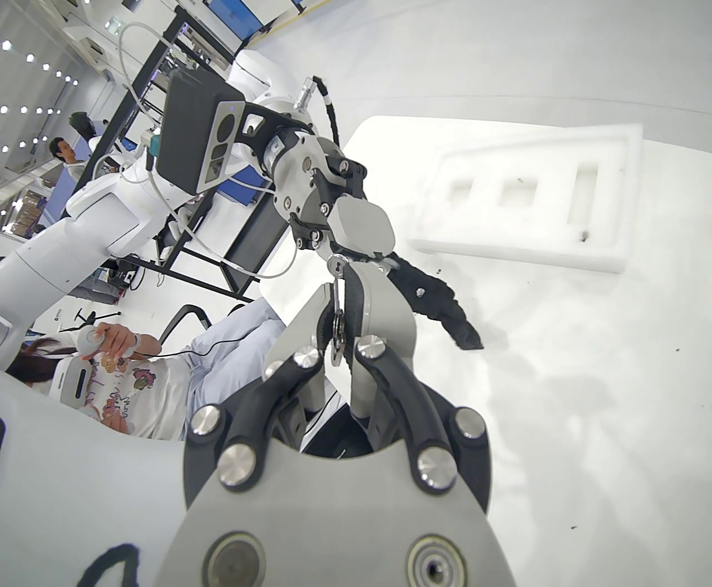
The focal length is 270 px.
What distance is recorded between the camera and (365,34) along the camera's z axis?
2.143m

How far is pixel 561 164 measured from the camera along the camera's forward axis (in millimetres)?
373

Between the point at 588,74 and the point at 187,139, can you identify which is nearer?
the point at 187,139

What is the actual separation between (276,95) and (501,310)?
400 mm

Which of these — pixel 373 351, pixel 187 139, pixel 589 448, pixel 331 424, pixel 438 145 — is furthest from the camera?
pixel 331 424

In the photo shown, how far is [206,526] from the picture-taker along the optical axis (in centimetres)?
4.9

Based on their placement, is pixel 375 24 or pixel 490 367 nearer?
pixel 490 367

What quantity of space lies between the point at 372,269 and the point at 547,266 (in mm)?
379

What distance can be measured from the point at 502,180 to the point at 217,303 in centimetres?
208.4

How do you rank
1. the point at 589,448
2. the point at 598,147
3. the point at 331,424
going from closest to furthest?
the point at 589,448 < the point at 598,147 < the point at 331,424

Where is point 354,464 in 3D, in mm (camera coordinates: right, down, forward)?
(1, 42, 59)

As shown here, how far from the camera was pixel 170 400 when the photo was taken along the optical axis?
0.787 metres

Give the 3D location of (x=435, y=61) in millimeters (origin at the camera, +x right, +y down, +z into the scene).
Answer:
(527, -1317, 1516)

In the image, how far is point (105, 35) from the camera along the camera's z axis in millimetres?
4153

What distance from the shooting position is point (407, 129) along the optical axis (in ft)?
2.059

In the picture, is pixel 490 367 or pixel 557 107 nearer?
pixel 490 367

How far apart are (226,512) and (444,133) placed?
2.182 ft

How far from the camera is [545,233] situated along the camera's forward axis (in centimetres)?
35.7

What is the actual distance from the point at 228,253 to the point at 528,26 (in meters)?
1.939

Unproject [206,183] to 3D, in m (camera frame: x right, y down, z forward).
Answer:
(-0.095, -0.066, 0.176)

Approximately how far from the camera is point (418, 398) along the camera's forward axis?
0.070 meters

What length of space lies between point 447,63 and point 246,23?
4.247m

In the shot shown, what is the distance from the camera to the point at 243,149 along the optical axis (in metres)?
0.257
